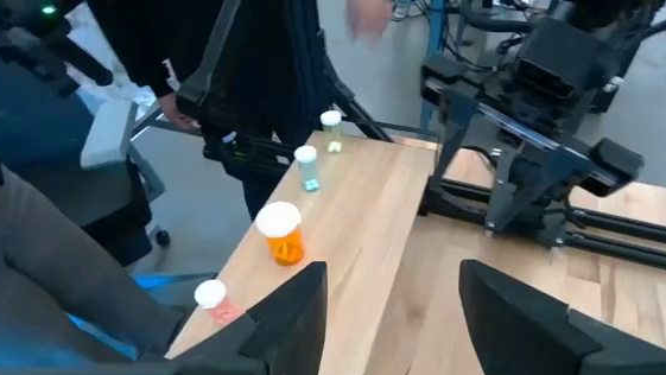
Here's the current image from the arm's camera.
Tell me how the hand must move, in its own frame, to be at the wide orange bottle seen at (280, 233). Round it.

Left: 9 cm, down: 11 cm, forward: 28 cm

